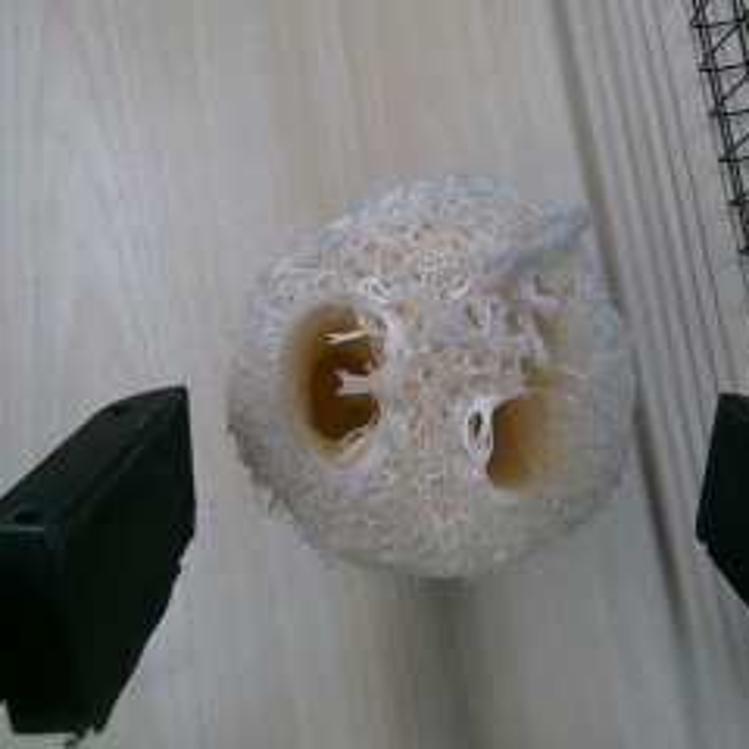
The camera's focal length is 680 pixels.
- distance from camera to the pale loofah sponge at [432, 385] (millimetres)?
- That's 104 millimetres.
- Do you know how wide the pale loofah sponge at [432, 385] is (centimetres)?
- It measures about 6.2 centimetres.
